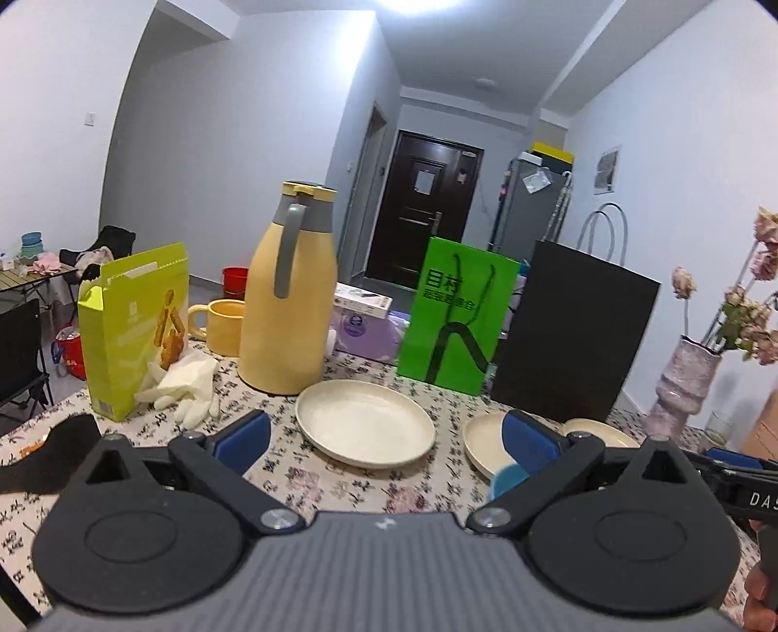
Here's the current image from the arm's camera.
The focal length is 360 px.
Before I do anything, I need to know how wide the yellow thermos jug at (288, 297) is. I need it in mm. 137 mm
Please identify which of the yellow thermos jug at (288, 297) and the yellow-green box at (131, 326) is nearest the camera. The yellow-green box
